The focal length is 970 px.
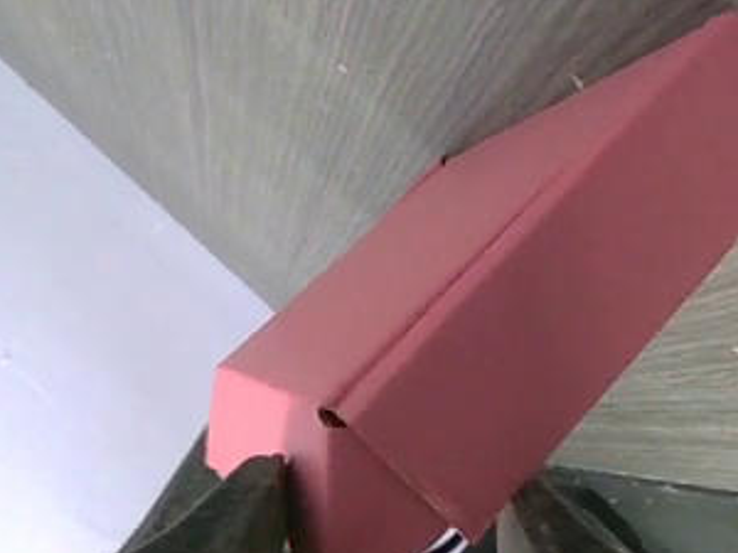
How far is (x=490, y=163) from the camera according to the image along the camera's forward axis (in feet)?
0.61

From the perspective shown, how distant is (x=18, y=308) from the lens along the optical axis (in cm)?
77.1

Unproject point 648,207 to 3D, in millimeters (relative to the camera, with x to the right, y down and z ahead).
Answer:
(40, -10, 137)

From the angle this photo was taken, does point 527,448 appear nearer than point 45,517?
Yes

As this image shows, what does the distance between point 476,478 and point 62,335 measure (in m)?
0.69

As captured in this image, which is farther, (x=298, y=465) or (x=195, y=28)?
(x=195, y=28)

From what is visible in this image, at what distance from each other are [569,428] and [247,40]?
20.4 centimetres

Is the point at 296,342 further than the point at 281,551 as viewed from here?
Yes

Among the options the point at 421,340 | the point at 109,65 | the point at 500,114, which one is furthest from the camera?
the point at 109,65

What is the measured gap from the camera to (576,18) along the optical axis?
16.6cm

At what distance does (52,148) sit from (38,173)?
0.02m

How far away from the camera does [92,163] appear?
0.80m

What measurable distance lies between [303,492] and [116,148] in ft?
1.88

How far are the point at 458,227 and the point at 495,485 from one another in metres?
0.05

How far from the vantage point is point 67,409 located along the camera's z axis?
2.515 feet

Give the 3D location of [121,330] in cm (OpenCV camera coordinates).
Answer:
(-19.8, 4.5, 78.2)

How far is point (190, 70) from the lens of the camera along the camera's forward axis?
37.5 centimetres

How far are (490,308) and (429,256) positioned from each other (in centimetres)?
2.7

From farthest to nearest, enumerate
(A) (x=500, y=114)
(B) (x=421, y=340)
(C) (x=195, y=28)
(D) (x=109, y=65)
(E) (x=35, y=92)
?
(E) (x=35, y=92), (D) (x=109, y=65), (C) (x=195, y=28), (A) (x=500, y=114), (B) (x=421, y=340)

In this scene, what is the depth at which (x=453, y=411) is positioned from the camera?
130 millimetres

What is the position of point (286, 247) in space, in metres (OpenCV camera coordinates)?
(-0.043, -0.014, 0.512)

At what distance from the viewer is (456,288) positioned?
0.13 m

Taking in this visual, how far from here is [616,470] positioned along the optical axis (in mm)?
376
